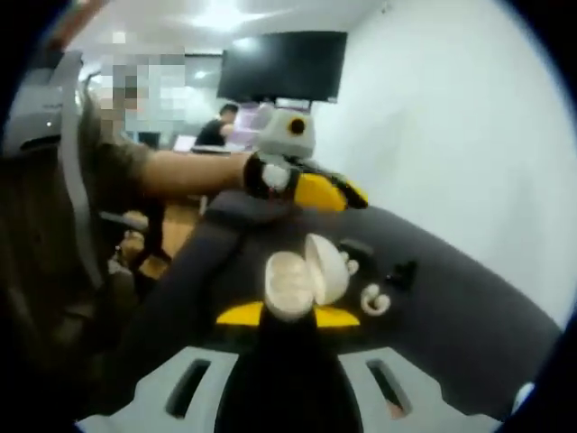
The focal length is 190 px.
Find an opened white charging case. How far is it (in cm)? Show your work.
Location: (302, 276)
Edges: (265, 299), (341, 257)
Size in pixels = √((341 - 265)² + (299 - 257)²) = 87 px
Actual size ≈ 5.1 cm
Distance from the camera = focal length × actual size / size in pixels = 190 × 5.1 / 87 = 11.1 cm
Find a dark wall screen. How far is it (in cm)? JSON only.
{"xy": [282, 67], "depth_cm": 63.1}
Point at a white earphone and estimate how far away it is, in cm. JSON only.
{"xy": [374, 300], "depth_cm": 14.5}
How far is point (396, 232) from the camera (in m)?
0.442
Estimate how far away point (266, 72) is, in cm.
66.8
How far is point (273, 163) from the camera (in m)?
0.209
